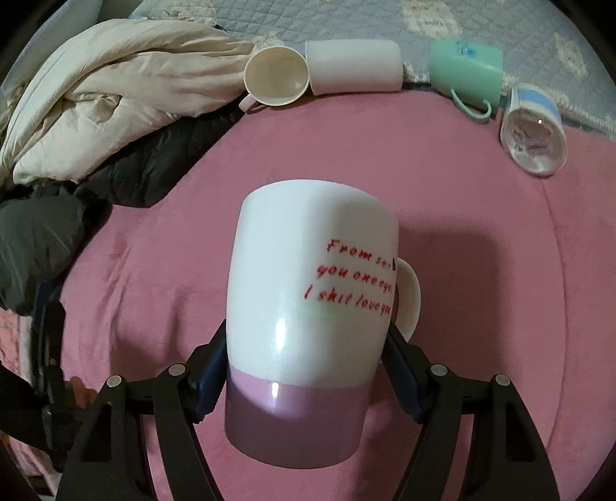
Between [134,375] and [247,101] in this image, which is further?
[247,101]

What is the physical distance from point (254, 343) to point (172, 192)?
0.858 feet

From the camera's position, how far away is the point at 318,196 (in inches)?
3.14

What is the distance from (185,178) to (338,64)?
0.23m

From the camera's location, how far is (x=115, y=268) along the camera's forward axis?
249 mm

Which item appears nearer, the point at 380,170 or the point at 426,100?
the point at 380,170

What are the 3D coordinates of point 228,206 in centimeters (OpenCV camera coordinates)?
(-7.3, -4.9, 20.9)

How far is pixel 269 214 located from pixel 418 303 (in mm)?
96

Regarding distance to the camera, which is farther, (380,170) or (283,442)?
(380,170)

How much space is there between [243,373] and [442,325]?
0.396ft

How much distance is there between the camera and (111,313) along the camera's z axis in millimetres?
214

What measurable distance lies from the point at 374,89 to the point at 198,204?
0.793 feet

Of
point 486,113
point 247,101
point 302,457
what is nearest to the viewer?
point 302,457

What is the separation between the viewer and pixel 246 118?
0.28 m

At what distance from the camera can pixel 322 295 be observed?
0.242 ft

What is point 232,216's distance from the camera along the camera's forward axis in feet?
0.66

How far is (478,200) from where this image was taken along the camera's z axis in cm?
15.1

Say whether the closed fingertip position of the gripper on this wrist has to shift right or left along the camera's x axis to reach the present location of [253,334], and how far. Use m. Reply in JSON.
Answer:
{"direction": "left", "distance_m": 0.020}

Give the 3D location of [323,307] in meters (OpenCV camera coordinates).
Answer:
(0.005, 0.015, 0.074)

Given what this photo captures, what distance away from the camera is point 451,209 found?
6.05 inches

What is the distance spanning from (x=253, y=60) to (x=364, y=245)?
275 millimetres

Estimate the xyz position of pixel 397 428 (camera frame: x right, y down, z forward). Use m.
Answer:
(0.054, 0.103, 0.110)

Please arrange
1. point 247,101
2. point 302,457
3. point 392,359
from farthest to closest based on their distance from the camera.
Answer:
point 247,101, point 392,359, point 302,457

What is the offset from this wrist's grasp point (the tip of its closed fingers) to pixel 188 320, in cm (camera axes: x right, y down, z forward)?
(-9.9, 1.4, 4.3)

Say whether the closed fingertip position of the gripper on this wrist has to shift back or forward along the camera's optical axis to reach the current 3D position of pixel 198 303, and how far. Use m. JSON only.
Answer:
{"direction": "forward", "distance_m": 0.047}

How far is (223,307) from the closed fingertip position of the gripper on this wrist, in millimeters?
75

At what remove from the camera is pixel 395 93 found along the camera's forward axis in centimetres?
22.0
